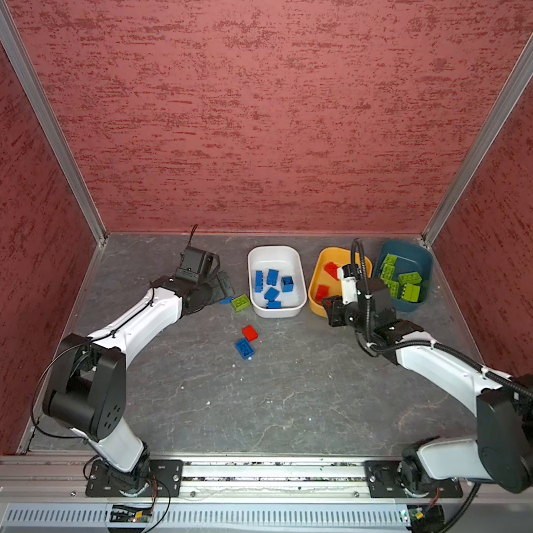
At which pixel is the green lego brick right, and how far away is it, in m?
(390, 263), 1.136 m
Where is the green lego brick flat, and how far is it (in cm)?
(410, 277), 109.8 cm
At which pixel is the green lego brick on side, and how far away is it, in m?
(411, 293), 1.044 m
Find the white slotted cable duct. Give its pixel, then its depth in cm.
(352, 513), 72.0 cm
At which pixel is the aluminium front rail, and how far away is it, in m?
(19, 478), 0.770 m
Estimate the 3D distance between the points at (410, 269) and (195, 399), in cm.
78.3
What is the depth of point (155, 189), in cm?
111.7
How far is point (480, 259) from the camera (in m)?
1.010
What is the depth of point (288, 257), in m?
1.123
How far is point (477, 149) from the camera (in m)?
0.986
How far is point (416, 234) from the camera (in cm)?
127.9
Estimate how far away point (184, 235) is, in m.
1.247
